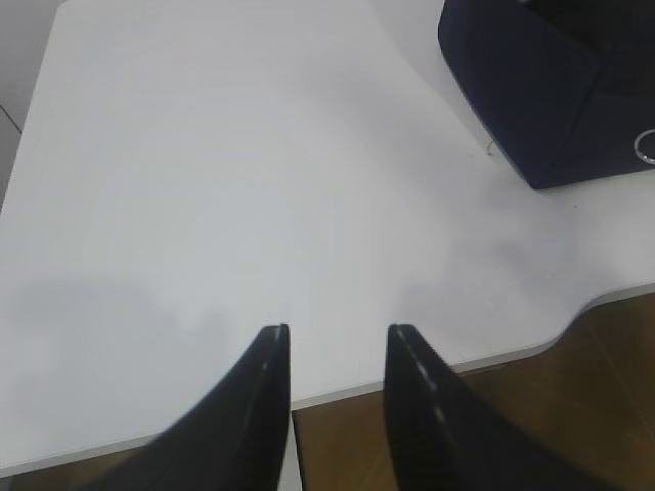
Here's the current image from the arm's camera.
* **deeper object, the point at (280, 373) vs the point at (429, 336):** the point at (429, 336)
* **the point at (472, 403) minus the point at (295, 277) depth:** -29.9 cm
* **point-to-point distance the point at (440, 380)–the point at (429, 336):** 26.5 cm
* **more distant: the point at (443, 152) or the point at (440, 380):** the point at (443, 152)
